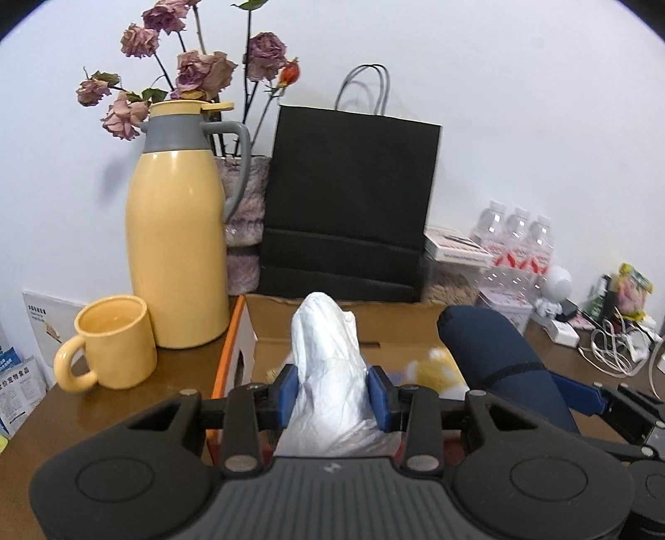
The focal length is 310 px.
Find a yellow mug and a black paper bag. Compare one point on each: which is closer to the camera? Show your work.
Yellow mug: pixel (108, 345), depth ≈ 26.0 cm
Black paper bag: pixel (349, 204), depth ≈ 45.8 cm
Comparison: 26.0 < 45.8
Closer: yellow mug
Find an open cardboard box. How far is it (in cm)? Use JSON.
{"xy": [266, 320], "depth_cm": 39.8}
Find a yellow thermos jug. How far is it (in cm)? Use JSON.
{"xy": [175, 233], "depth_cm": 31.7}
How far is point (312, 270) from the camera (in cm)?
50.3
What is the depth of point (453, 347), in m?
0.187
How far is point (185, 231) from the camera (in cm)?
32.3
